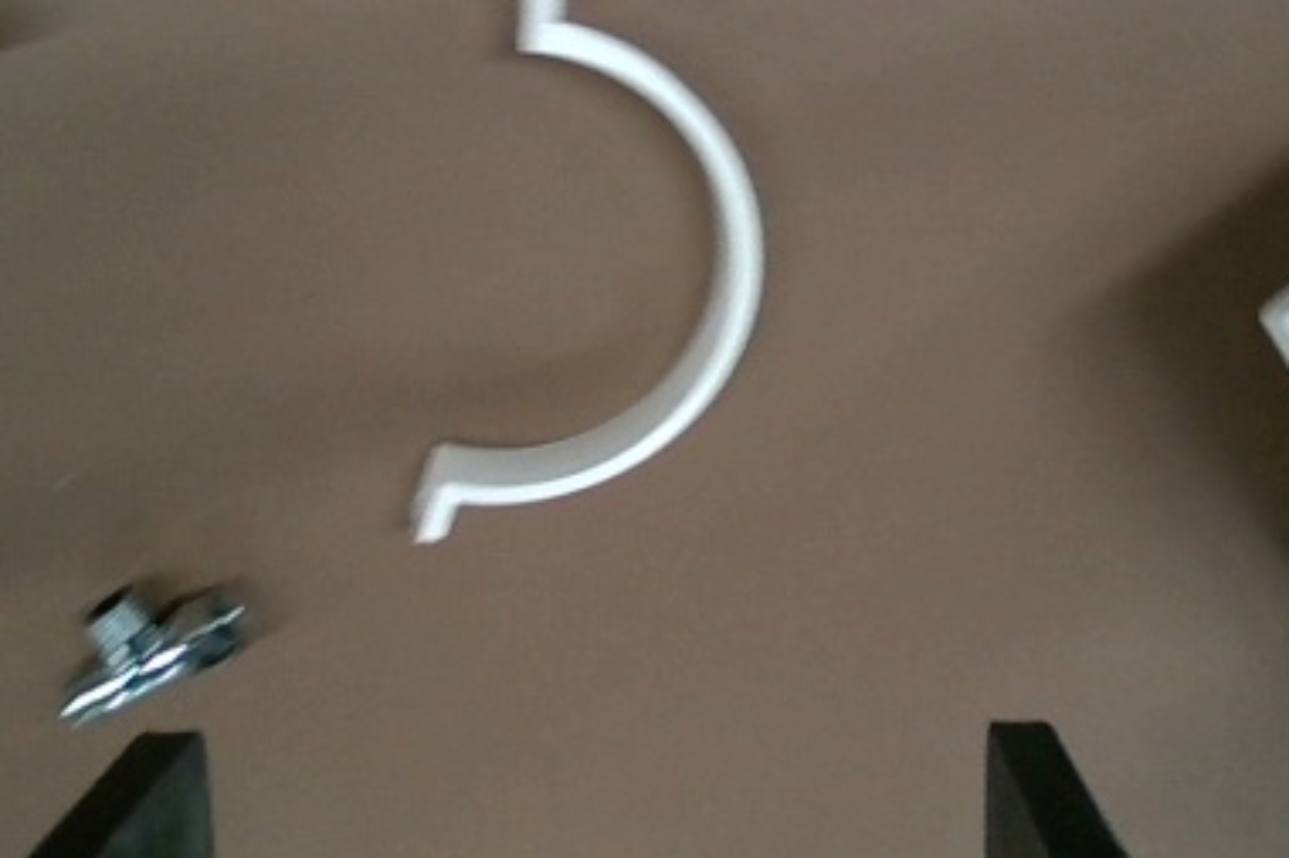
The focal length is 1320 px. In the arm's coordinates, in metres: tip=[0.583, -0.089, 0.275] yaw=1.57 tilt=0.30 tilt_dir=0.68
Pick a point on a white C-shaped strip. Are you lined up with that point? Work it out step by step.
White C-shaped strip: at (463, 473)
Spot straight below the gripper: (485, 184)
Gap right in the picture ≈ -0.015 m
Gap up in the picture ≈ -0.097 m
Picture right, in the arm's axes = (cos(yaw), sin(yaw)) = (cos(1.57), sin(1.57)) = (0.001, 1.000)
Picture up, in the arm's axes = (-sin(yaw), cos(yaw)) = (-1.000, 0.001)
Move = gap right × picture right + gap up × picture up = -0.015 × (0.001, 1.000) + (-0.097) × (-1.000, 0.001) = (0.097, -0.015) m
New position = tip + move = (0.583, -0.089) + (0.097, -0.015) = (0.680, -0.104) m
Distance to move = √(0.097² + (-0.015)²) = 0.098 m
Lined up (within 0.02 m)? 0.098 ≥ 0.02, so no
